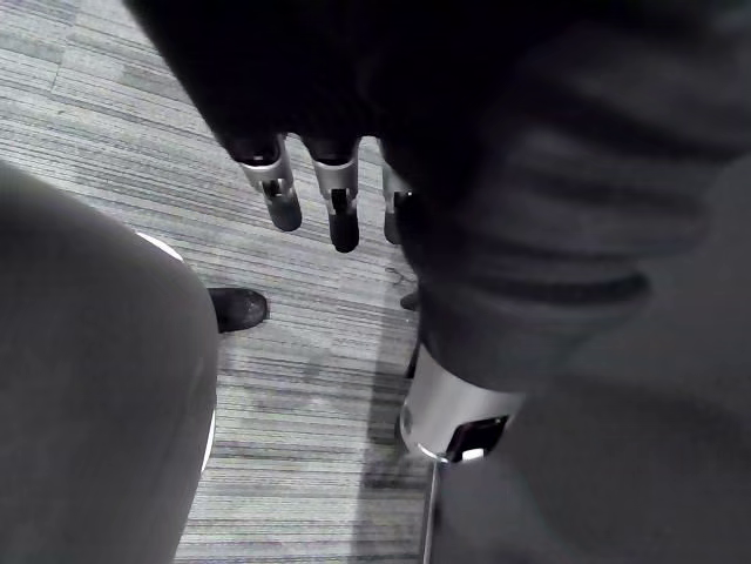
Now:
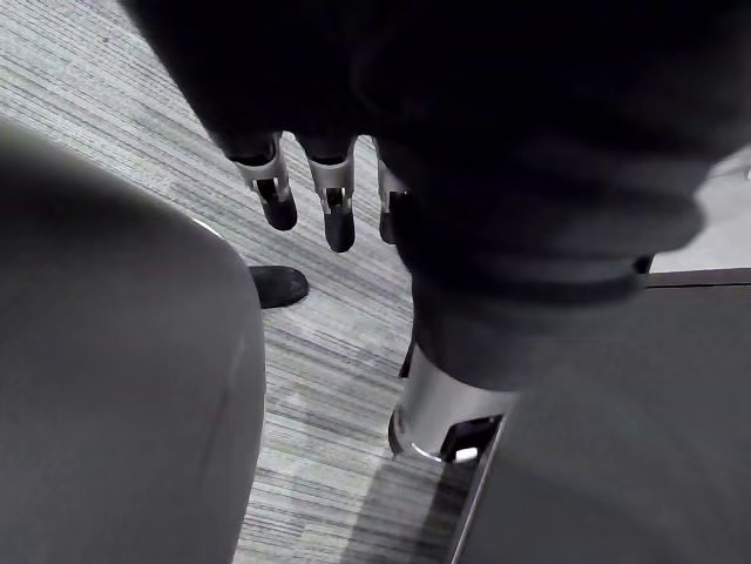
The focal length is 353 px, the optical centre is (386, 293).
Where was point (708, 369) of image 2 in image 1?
hidden
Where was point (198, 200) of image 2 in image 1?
hidden
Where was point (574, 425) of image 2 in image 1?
hidden
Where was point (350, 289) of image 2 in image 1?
[278, 304]
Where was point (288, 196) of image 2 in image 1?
on the gripper
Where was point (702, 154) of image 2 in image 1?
on the gripper
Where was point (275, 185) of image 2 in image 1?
on the gripper
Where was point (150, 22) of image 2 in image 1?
on the gripper
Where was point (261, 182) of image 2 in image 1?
on the gripper
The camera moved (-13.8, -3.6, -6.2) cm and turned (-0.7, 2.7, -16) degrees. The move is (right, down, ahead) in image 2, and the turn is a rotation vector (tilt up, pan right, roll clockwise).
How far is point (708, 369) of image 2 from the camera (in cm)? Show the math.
Same point in image 1: hidden, so can't triangulate
Depth ≈ 30.4 cm
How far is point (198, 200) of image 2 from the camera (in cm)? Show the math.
Same point in image 1: hidden, so can't triangulate
Depth ≈ 54.5 cm
